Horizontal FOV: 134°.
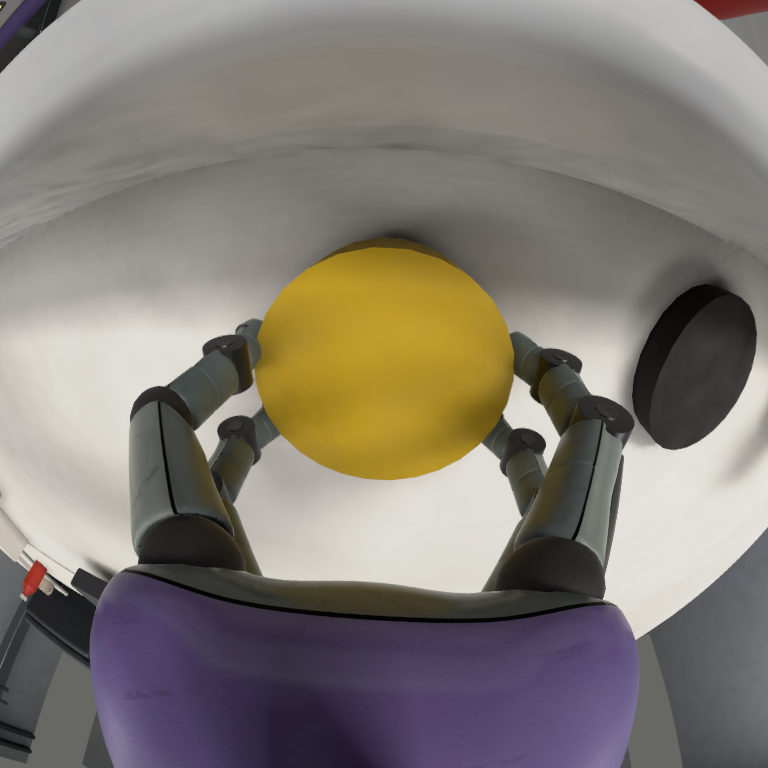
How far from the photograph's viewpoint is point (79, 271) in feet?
0.47

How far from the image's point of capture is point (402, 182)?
12.6 centimetres

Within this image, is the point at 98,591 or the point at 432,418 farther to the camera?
the point at 98,591

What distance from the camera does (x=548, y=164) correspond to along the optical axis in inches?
3.32

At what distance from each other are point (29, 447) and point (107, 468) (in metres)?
0.20

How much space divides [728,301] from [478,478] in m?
0.21

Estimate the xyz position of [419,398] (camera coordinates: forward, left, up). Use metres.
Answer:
(0.121, -0.013, -0.005)

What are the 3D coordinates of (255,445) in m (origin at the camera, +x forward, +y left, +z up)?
(0.125, 0.052, -0.025)

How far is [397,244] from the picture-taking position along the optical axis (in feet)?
0.36

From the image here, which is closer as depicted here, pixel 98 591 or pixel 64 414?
pixel 64 414

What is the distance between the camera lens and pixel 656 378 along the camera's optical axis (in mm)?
146

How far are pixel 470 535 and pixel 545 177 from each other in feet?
0.85

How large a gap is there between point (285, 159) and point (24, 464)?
57.2 centimetres

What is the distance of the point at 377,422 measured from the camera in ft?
0.41

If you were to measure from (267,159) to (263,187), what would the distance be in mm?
14

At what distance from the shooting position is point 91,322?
0.530 ft

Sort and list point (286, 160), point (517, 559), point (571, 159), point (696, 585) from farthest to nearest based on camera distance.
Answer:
point (696, 585) > point (286, 160) > point (571, 159) > point (517, 559)

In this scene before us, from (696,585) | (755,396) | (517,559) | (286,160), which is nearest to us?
(517,559)

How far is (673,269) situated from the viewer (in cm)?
13.2

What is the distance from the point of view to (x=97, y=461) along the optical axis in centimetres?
23.6

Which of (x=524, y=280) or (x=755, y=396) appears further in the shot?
(x=755, y=396)

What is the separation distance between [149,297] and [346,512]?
202 mm

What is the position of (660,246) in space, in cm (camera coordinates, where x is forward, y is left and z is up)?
(12.7, -15.5, 7.7)
